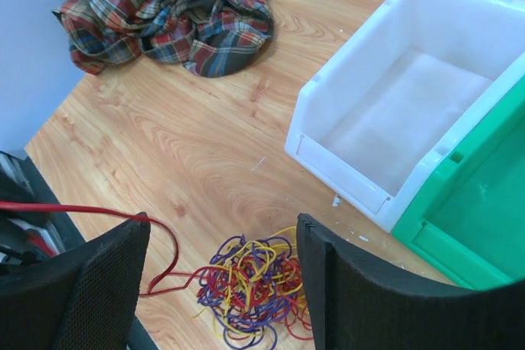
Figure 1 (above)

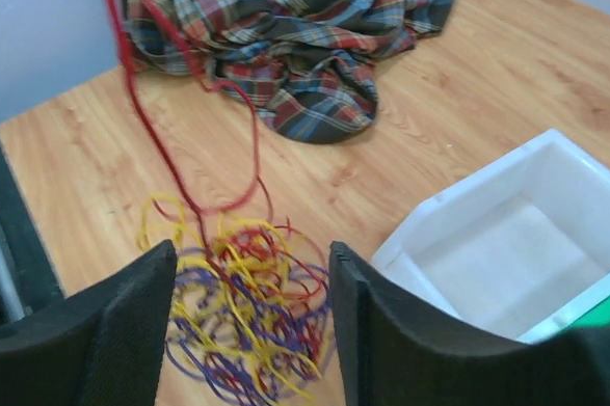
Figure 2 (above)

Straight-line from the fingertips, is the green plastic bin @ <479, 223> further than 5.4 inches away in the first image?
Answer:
Yes
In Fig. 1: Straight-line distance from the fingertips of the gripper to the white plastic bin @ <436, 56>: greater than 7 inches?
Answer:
Yes
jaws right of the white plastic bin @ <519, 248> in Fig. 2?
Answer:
No
